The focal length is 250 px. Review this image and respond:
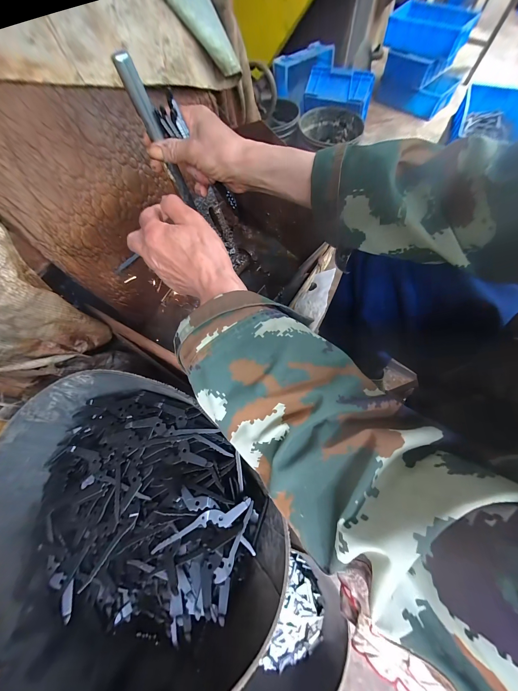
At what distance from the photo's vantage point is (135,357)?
0.575 meters

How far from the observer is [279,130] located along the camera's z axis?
141.5 cm

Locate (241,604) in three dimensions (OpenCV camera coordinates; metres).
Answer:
(-0.024, 0.349, 0.332)

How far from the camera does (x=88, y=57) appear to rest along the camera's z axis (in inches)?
12.13

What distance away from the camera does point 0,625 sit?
0.305m

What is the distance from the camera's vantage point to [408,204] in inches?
9.84

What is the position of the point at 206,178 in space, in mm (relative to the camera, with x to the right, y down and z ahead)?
(-71, -224, 329)

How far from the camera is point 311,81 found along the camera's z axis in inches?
54.55

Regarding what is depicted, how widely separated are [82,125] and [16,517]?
558 millimetres

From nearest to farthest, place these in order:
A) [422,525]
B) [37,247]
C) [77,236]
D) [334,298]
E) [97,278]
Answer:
[422,525]
[37,247]
[77,236]
[97,278]
[334,298]

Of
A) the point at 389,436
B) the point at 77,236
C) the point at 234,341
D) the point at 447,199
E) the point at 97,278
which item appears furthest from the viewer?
the point at 97,278

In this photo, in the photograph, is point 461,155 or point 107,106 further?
point 107,106

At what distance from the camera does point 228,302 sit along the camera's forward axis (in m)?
0.219

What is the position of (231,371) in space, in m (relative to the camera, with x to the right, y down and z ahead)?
(-0.023, 0.022, 0.211)

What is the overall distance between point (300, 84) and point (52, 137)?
5.708 ft

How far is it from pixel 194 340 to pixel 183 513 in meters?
0.302

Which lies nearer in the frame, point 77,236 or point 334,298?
point 77,236

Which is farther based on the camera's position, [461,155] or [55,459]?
[55,459]

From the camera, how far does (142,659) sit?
12.45 inches

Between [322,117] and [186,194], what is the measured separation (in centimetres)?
161.0

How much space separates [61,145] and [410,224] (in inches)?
16.51

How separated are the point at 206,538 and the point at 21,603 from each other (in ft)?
0.834

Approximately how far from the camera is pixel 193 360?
21.5cm
